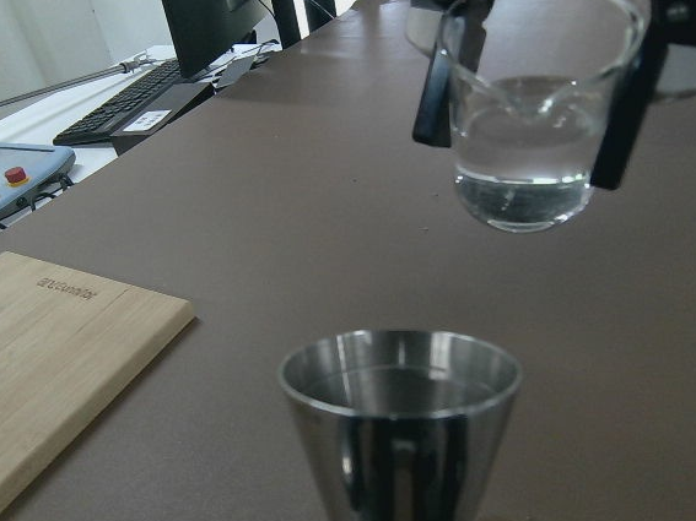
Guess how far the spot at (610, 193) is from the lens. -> 51.7cm
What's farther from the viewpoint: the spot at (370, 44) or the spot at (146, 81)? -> the spot at (146, 81)
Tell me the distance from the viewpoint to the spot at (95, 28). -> 214.2cm
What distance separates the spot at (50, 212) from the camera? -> 64.5cm
